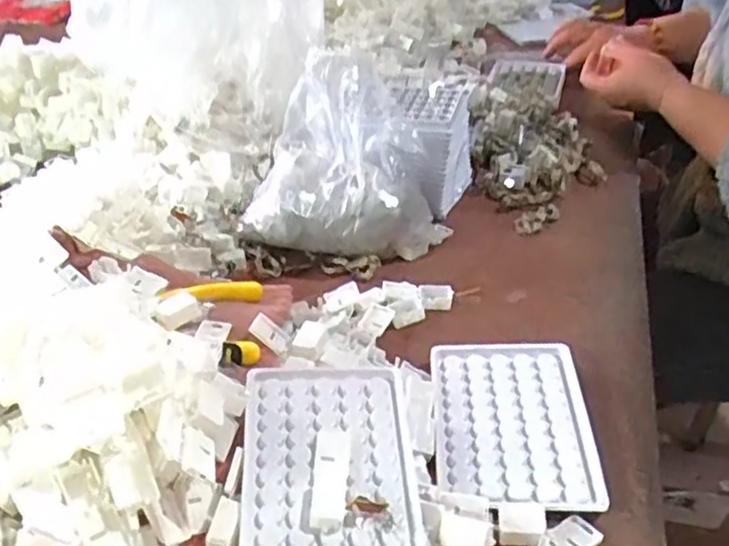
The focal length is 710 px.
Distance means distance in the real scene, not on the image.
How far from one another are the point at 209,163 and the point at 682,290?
553 millimetres

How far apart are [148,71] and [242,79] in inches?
4.25

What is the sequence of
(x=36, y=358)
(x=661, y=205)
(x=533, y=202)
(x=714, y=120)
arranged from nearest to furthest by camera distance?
(x=36, y=358)
(x=533, y=202)
(x=714, y=120)
(x=661, y=205)

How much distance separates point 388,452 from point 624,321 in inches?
9.30

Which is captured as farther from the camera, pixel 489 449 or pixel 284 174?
pixel 284 174

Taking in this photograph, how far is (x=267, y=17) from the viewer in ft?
2.360

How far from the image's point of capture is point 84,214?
0.535 metres

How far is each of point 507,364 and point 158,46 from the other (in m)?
0.511

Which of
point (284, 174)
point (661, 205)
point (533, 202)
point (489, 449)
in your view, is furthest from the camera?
point (661, 205)

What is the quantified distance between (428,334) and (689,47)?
0.763m

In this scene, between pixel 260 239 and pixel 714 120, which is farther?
pixel 714 120

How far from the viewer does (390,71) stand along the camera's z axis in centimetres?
93.4

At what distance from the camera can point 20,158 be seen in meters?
0.779

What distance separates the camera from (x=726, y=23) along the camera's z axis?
0.892 meters

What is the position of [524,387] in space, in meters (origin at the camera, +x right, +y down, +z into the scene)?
(0.106, 0.075, 0.468)

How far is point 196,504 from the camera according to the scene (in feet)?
1.253

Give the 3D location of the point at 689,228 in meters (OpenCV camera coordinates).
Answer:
(0.413, -0.057, 0.902)

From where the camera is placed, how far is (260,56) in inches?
28.42

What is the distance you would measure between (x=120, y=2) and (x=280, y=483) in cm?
57.3

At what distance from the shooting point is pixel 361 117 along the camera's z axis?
585 millimetres

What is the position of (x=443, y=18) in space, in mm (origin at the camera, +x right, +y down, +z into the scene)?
(120, -388, 1069)

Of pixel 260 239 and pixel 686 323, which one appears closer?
pixel 260 239

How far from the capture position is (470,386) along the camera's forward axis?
1.550 feet
